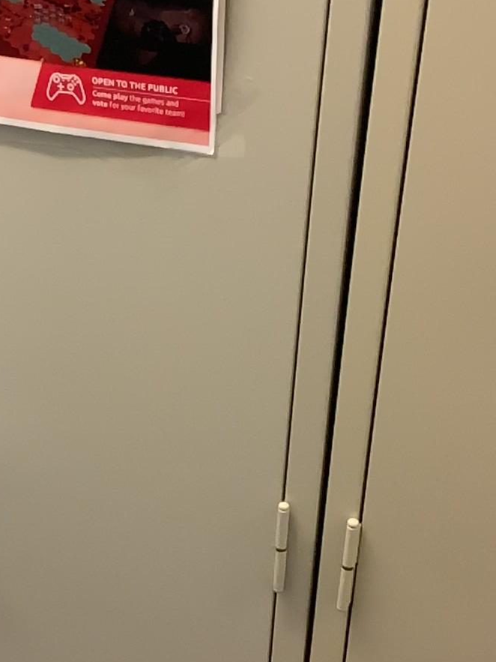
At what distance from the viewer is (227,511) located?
1092mm

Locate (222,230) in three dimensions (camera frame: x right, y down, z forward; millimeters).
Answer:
(-22, -84, 997)

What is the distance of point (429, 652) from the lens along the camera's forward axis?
1.06 m

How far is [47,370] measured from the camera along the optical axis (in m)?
1.11

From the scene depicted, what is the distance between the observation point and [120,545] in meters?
1.15

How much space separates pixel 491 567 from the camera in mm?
1012

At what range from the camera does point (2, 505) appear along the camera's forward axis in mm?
1193

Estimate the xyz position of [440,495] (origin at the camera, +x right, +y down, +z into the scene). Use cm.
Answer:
(16, 13, 101)

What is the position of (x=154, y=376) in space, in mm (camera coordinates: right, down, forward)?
(-84, 41, 1071)

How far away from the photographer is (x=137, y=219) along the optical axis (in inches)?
40.2

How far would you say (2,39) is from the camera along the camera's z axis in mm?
999

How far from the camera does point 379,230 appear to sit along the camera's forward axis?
946mm
